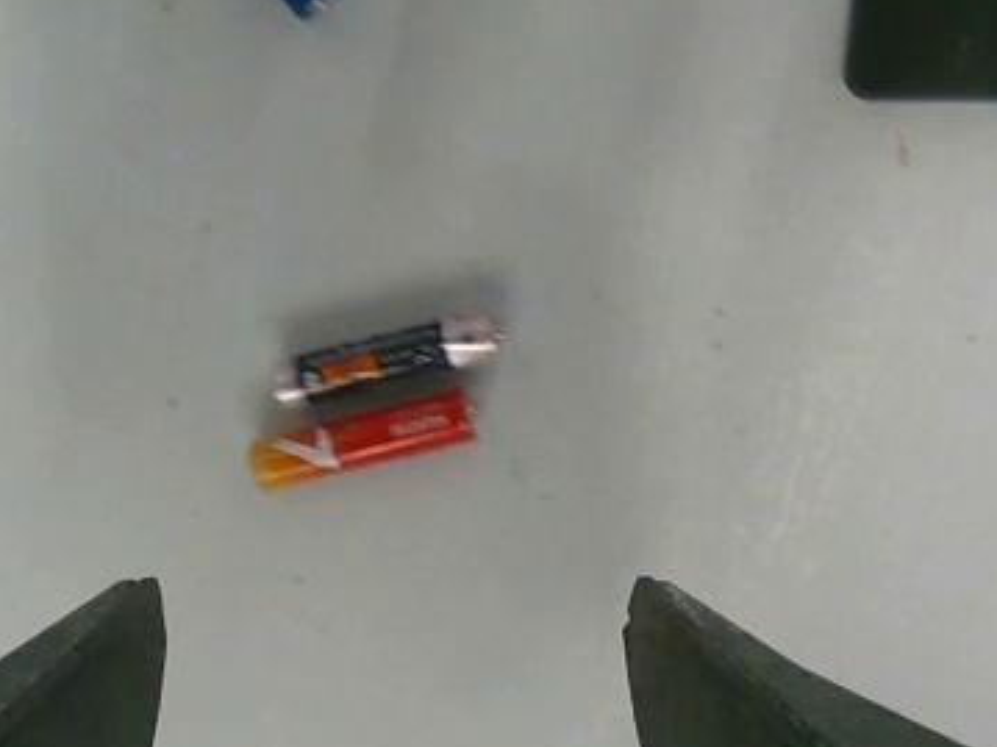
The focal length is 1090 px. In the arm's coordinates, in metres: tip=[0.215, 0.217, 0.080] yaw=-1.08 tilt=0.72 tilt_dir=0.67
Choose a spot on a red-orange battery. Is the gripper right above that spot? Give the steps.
Red-orange battery: pixel (429, 423)
Going straight down, the gripper lands at: (448, 508)
Error right in the picture ≈ -0.003 m
Error up in the picture ≈ 0.018 m
Picture right, in the arm's axes = (cos(yaw), sin(yaw)) = (cos(-1.08), sin(-1.08)) = (0.471, -0.882)
Picture up, in the arm's axes = (-sin(yaw), cos(yaw)) = (0.882, 0.471)
Move = error right × picture right + error up × picture up = -0.003 × (0.471, -0.882) + 0.018 × (0.882, 0.471) = (0.014, 0.011) m
New position = tip + move = (0.215, 0.217) + (0.014, 0.011) = (0.229, 0.228) m
Distance to move = √(0.014² + 0.011²) = 0.018 m
Lined up (within 0.02 m)? 0.018 < 0.02, so yes
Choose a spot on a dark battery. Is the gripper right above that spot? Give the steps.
Dark battery: pixel (459, 340)
Going straight down, the gripper lands at: (448, 508)
Error right in the picture ≈ 0.003 m
Error up in the picture ≈ 0.033 m
Picture right, in the arm's axes = (cos(yaw), sin(yaw)) = (cos(-1.08), sin(-1.08)) = (0.471, -0.882)
Picture up, in the arm's axes = (-sin(yaw), cos(yaw)) = (0.882, 0.471)
Move = error right × picture right + error up × picture up = 0.003 × (0.471, -0.882) + 0.033 × (0.882, 0.471) = (0.031, 0.013) m
New position = tip + move = (0.215, 0.217) + (0.031, 0.013) = (0.246, 0.230) m
Distance to move = √(0.031² + 0.013²) = 0.034 m
Lined up (within 0.02 m)? 0.034 ≥ 0.02, so no
